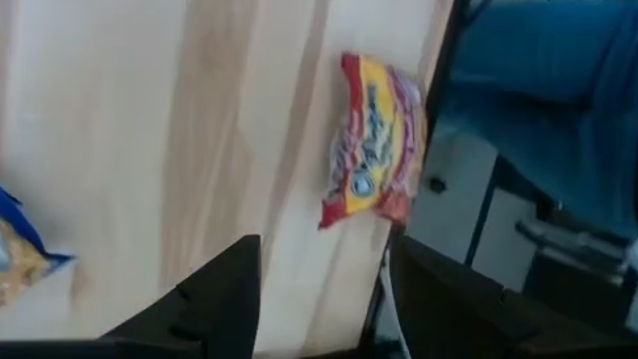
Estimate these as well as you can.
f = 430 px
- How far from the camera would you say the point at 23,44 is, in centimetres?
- Around 20.9 centimetres
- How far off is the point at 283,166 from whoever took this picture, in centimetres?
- Around 32.7 centimetres
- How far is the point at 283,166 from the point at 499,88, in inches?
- Around 26.2 inches
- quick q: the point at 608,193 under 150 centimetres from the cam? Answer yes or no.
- Yes
